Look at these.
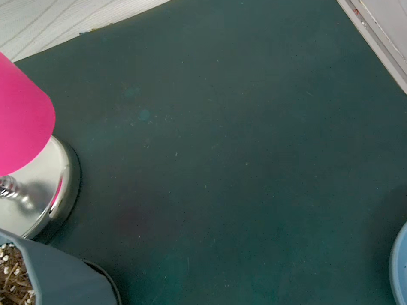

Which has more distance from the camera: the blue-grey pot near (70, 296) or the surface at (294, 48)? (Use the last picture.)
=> surface at (294, 48)
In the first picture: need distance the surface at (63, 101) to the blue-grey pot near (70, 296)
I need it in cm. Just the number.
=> 28.5
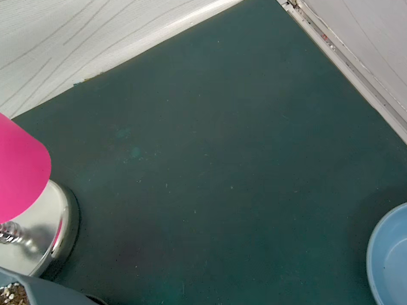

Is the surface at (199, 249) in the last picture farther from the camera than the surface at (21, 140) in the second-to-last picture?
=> Yep.
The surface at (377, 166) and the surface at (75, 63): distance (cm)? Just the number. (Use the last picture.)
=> 47.7
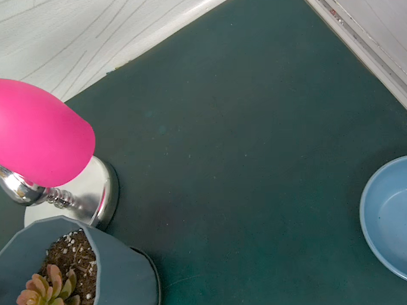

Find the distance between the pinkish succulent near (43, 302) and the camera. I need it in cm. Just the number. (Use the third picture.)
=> 28.4
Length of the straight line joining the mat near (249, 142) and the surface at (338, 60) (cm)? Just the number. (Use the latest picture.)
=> 17.2
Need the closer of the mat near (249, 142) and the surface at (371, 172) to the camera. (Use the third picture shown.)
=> surface at (371, 172)
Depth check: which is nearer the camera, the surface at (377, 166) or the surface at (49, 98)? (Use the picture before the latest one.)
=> surface at (377, 166)
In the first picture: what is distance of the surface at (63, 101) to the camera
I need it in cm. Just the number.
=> 42.8
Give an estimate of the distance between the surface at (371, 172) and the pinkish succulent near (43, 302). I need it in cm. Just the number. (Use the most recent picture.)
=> 37.0
